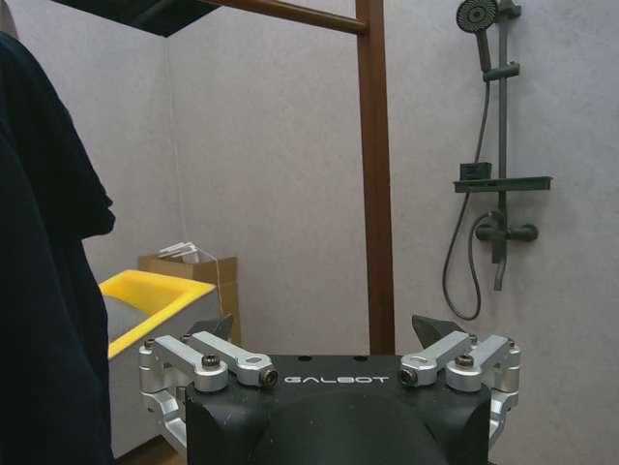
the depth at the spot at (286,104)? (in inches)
75.5 inches
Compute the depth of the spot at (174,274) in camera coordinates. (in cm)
221.0 centimetres
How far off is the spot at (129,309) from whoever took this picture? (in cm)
178.5 centimetres
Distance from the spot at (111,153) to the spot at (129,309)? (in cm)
103.9 centimetres
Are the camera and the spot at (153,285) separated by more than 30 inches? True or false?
True
